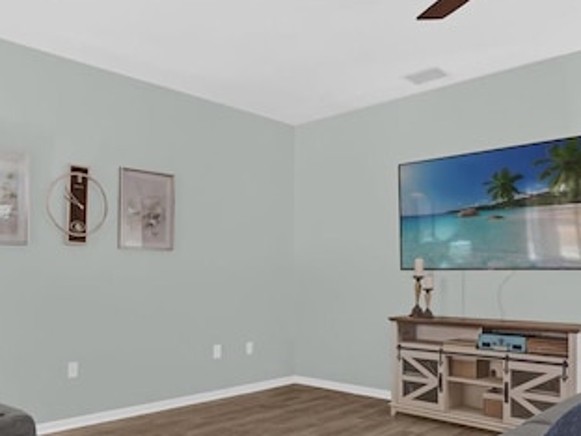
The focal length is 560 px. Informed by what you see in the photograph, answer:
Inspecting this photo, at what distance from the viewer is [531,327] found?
147 inches

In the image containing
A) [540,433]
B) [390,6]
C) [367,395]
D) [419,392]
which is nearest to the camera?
[540,433]

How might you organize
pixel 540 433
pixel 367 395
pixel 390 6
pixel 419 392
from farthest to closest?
pixel 367 395
pixel 419 392
pixel 390 6
pixel 540 433

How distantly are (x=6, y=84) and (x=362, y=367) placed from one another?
3.66 m

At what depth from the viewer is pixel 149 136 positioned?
4745mm

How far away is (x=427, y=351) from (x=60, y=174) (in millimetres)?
3016

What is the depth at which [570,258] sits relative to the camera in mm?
4001

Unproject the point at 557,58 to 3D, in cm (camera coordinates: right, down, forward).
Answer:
(195, -114, 425)

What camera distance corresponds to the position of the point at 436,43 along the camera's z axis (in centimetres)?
404

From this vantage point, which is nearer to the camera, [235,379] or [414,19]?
[414,19]

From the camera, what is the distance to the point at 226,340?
511 cm

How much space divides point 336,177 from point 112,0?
2765 millimetres

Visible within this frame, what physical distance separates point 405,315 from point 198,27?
274cm

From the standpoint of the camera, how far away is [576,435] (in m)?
1.51

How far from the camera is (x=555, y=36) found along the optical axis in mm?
3908

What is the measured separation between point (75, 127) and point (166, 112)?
835mm

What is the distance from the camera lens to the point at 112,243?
4.41 meters

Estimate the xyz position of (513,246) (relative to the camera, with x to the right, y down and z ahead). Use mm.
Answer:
(1698, 234, 4278)

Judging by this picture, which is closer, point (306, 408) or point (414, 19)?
point (414, 19)

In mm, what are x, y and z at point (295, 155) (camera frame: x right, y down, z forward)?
(52, -630, 6033)

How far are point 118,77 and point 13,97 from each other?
2.78 feet

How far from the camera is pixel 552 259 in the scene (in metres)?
4.08

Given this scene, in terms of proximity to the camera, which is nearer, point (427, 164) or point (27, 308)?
point (27, 308)
